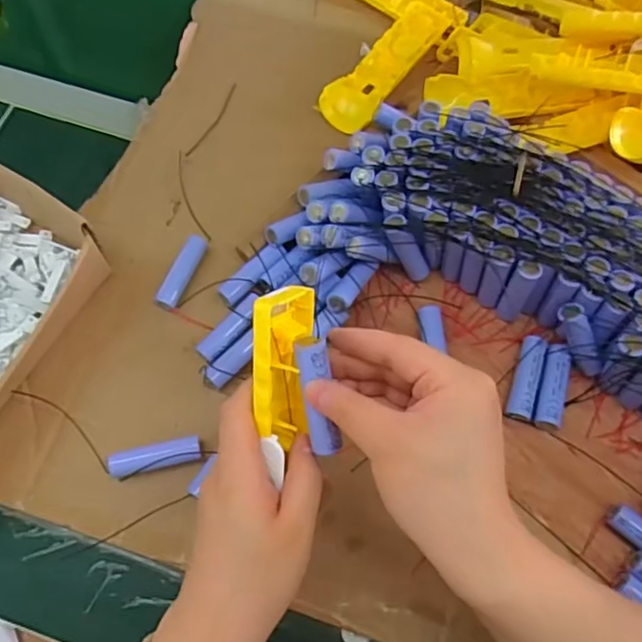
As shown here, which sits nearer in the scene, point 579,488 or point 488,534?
point 488,534

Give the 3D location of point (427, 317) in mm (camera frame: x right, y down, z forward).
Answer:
(84, -3, 468)

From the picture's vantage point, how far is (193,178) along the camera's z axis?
538mm

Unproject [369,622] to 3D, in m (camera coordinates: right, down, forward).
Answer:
(0.033, 0.206, 0.409)

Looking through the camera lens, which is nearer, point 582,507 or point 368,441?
point 368,441

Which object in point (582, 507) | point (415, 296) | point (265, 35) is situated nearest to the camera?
point (582, 507)

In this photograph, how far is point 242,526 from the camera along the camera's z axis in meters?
0.311

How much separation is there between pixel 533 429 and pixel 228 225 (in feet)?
1.003

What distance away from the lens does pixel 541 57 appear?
1.665ft

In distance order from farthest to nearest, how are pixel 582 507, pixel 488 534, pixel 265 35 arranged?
1. pixel 265 35
2. pixel 582 507
3. pixel 488 534

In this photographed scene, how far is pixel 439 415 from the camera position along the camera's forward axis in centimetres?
28.3

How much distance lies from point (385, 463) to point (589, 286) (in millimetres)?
226

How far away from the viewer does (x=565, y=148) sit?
0.518 metres

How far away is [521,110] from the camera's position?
21.10 inches

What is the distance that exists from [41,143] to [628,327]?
1.707 ft

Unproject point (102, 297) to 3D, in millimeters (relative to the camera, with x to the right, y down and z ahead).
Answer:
(-182, -20, 491)

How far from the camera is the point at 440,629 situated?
40.3 centimetres

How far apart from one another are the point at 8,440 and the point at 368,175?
0.346 m

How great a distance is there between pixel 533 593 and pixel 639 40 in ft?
1.540

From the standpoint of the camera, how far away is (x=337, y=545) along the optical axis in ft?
1.392

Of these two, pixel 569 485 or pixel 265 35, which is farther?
pixel 265 35

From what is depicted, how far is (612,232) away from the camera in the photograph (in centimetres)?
43.8

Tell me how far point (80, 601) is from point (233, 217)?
0.326m
